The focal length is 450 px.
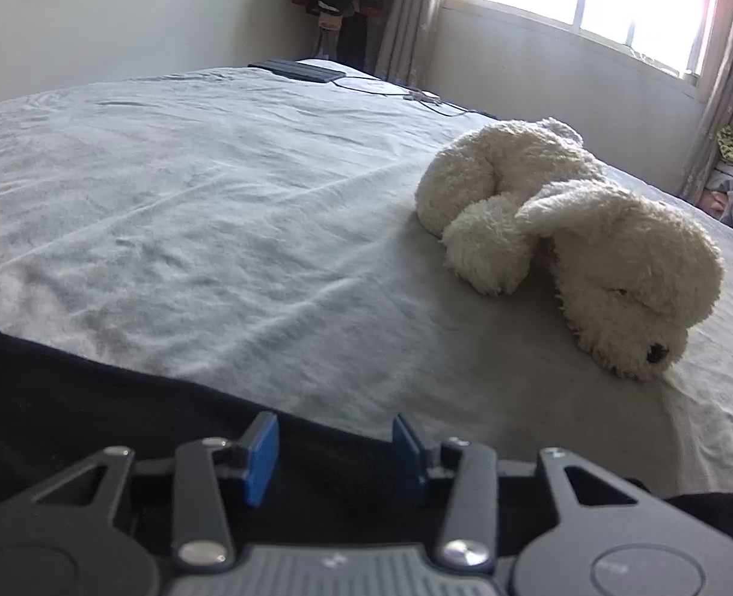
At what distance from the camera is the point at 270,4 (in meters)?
1.793

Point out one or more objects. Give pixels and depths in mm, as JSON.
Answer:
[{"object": "grey bedsheet", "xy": [217, 205], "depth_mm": 326}]

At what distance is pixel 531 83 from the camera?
1.987m

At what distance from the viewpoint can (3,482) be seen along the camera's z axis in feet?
0.343

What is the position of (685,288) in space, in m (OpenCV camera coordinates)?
(0.204, -0.008, 0.234)

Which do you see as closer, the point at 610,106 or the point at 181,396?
the point at 181,396

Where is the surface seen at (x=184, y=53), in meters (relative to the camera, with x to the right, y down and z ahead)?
(-0.721, -1.014, 1.537)

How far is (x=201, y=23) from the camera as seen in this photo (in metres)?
1.525

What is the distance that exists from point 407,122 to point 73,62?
1197 mm

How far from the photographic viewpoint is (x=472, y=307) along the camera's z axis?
0.280 metres

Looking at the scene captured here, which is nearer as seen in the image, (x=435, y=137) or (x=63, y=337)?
(x=63, y=337)

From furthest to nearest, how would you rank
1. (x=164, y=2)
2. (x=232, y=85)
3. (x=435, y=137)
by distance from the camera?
(x=164, y=2), (x=232, y=85), (x=435, y=137)

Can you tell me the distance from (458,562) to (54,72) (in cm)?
165.2

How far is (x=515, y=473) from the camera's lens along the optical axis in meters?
0.090

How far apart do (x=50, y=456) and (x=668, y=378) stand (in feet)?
1.205

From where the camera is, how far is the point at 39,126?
17.69 inches

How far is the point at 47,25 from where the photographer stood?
95.9 cm

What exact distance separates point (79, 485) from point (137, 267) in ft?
0.622
